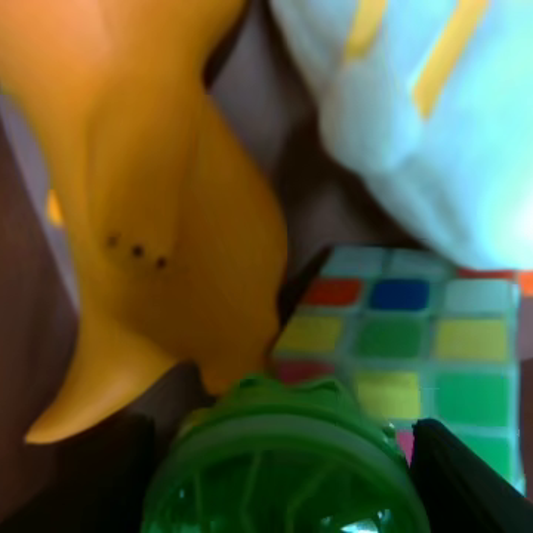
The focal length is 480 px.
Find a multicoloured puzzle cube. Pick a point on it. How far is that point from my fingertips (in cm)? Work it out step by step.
Where the fingertips would meet: pixel (285, 439), depth ~ 9.5 cm
Multicoloured puzzle cube: pixel (400, 326), depth ~ 12.2 cm
Ahead = object depth - fingertip depth = 12.2 - 9.5 = 2.7 cm
Right of the fingertips ~ 2.9 cm
Down from the fingertips ~ -1.9 cm
Straight-line distance = sqrt(ahead**2 + right**2 + down**2) = sqrt(2.7**2 + 2.9**2 + (-1.9)**2) = 4.4 cm
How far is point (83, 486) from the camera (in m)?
0.07
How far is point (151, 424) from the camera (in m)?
0.09
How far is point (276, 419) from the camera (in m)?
0.08
